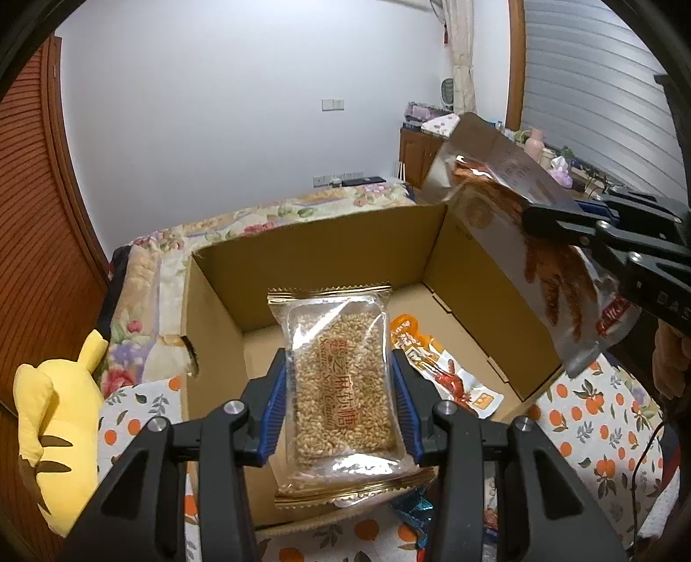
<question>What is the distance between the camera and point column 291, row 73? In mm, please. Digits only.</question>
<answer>1365</answer>
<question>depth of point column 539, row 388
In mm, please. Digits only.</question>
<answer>206</answer>
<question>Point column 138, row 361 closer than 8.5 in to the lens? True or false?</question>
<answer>False</answer>
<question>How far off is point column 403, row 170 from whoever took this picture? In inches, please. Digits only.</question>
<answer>82.3</answer>
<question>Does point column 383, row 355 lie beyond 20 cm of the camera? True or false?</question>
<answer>False</answer>
